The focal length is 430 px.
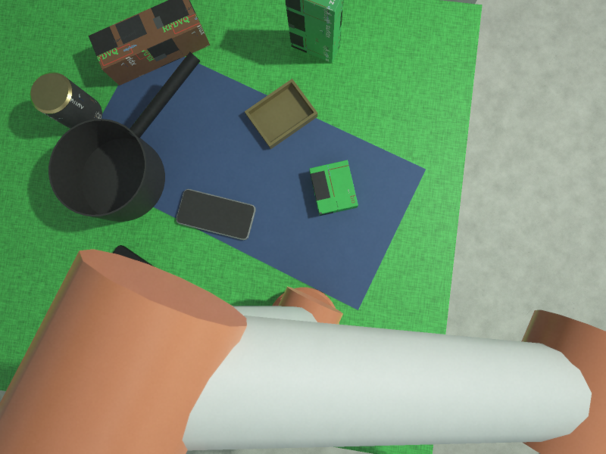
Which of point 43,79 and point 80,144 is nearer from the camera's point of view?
point 43,79

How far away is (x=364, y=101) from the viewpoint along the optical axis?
81.9cm

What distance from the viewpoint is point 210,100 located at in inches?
32.73

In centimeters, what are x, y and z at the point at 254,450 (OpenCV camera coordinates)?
(-17.0, 79.0, 151.2)

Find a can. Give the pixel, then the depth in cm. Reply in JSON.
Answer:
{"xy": [64, 100], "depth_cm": 72.7}

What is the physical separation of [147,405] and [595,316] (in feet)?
5.691

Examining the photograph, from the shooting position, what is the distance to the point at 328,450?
4.925 feet

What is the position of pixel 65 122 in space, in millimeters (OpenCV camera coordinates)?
(-430, -189, 775)

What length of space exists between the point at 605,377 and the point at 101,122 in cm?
77.3

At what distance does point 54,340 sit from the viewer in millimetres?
192

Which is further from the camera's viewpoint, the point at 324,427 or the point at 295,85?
the point at 295,85

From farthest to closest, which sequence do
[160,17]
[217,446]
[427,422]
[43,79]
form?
[160,17], [43,79], [427,422], [217,446]

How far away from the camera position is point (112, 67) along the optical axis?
0.782 metres

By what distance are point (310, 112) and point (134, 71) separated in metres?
0.347

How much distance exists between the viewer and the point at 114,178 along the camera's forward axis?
2.686 feet

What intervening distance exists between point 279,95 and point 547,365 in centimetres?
66.0

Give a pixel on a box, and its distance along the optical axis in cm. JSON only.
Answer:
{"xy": [333, 188], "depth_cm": 77.4}

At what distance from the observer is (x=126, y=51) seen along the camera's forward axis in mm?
776

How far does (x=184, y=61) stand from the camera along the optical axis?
71.2 cm

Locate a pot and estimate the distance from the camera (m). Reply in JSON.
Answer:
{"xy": [114, 161], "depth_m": 0.822}

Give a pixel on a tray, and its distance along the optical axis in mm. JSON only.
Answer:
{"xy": [281, 113], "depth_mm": 819}
